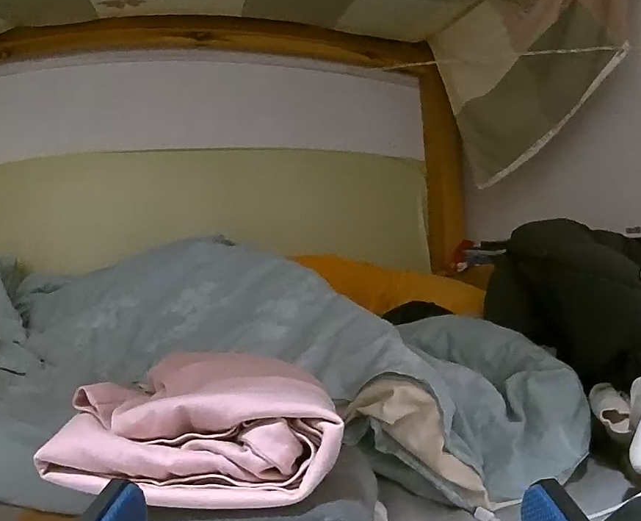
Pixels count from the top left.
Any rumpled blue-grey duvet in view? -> yes
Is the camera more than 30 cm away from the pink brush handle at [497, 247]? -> There isn't a pink brush handle in this view.
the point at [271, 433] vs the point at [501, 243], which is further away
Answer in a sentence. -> The point at [501, 243] is the more distant one.
